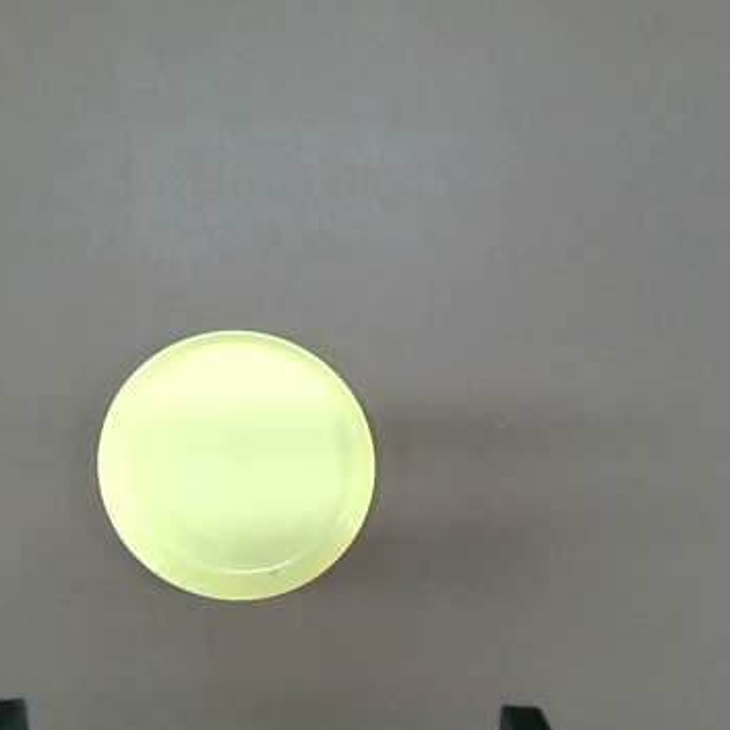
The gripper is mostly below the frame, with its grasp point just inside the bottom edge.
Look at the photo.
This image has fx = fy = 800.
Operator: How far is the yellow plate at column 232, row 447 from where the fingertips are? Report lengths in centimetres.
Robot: 39.3 centimetres.
